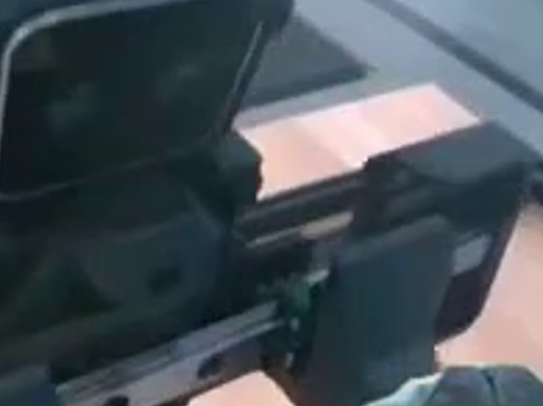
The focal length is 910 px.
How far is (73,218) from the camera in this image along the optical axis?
0.535 ft

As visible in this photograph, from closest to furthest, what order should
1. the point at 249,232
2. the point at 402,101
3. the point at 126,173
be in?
the point at 126,173 → the point at 249,232 → the point at 402,101

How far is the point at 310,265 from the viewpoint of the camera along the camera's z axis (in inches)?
7.35

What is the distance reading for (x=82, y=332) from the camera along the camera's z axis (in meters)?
0.161

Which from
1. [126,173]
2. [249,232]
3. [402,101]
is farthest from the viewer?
[402,101]

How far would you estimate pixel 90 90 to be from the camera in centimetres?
14.3

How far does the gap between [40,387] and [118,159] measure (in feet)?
0.140

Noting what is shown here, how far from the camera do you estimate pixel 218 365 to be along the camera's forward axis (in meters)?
0.180

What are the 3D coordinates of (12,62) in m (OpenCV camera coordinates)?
(-0.035, -0.019, 0.130)

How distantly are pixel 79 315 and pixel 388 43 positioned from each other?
2930 mm

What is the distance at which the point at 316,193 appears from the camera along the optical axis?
19.5 cm

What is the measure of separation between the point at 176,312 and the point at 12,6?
0.066m

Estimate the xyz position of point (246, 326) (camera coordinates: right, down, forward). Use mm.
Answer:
(-4, 25, 181)

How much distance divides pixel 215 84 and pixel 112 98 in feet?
0.063

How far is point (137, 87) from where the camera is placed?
148 mm

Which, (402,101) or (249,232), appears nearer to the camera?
(249,232)

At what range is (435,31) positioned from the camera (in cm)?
306.1

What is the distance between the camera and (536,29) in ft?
10.082

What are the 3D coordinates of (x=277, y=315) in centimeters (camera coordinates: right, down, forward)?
(0.2, 2.3, 18.5)

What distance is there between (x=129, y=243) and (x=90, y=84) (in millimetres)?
34

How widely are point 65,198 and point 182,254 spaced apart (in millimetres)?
23

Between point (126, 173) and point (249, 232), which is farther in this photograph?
point (249, 232)
